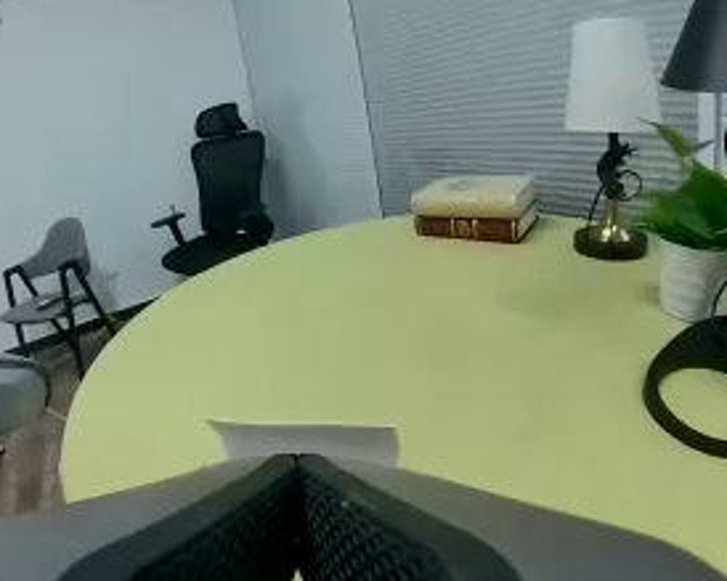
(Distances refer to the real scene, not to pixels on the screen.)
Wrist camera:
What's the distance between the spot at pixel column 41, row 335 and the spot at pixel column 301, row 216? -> 177.0 centimeters
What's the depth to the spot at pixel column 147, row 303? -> 231.8 centimeters
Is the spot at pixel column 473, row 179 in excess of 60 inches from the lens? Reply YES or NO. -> NO
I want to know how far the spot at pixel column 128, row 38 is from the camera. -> 181.7 centimeters
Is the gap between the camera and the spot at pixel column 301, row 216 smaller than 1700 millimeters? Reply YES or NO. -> NO
